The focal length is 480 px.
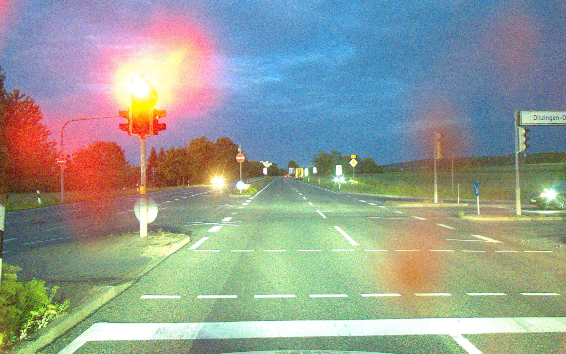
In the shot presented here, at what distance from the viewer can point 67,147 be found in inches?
1366

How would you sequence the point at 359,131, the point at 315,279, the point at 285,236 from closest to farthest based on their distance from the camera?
the point at 315,279
the point at 285,236
the point at 359,131

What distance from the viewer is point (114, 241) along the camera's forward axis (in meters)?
10.1

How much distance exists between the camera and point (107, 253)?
895 cm

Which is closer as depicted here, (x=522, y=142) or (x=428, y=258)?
(x=428, y=258)

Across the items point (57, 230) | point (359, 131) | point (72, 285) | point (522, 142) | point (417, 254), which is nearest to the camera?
point (72, 285)

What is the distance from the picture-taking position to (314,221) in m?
16.1

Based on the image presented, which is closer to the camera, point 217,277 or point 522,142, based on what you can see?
point 217,277

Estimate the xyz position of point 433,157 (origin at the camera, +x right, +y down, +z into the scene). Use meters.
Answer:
(7.91, -0.83, 25.76)

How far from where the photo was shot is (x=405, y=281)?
276 inches

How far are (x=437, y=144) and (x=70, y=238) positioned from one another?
1971 centimetres

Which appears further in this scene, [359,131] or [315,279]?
[359,131]

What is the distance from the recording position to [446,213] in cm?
2024

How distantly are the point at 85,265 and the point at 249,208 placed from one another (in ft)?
47.1

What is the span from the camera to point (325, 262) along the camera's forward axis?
8469 mm

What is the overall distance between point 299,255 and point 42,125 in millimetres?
37217

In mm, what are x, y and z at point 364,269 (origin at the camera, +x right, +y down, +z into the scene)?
(1263, 1495, 7836)

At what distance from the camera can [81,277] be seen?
277 inches

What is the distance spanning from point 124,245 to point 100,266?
5.52 ft

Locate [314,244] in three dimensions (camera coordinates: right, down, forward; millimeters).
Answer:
(600, 1499, 10625)

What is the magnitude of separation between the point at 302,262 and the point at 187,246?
10.0 ft

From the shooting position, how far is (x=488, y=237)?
12248 mm

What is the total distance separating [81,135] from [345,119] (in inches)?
930
